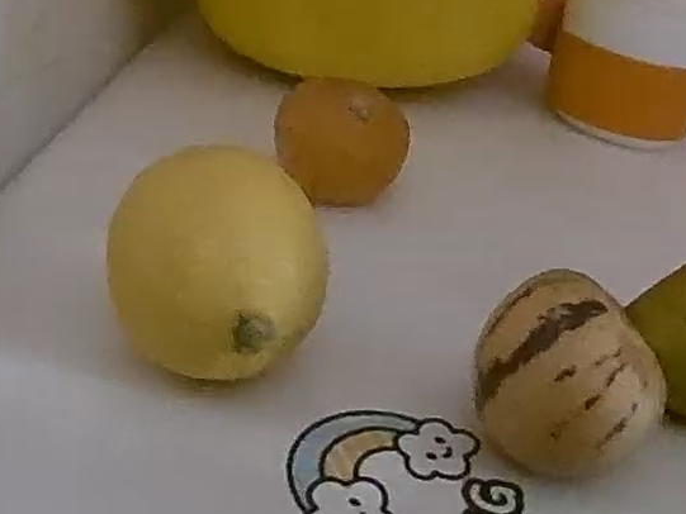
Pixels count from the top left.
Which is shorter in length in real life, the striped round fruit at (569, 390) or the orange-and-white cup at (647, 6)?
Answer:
striped round fruit
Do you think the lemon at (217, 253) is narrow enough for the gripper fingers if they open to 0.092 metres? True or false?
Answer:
True
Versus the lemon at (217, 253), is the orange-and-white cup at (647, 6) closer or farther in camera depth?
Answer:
farther
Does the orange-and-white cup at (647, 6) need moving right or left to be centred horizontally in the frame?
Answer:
left
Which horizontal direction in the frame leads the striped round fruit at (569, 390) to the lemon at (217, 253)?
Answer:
left
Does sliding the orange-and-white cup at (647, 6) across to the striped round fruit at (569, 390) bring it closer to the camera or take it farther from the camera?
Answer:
closer
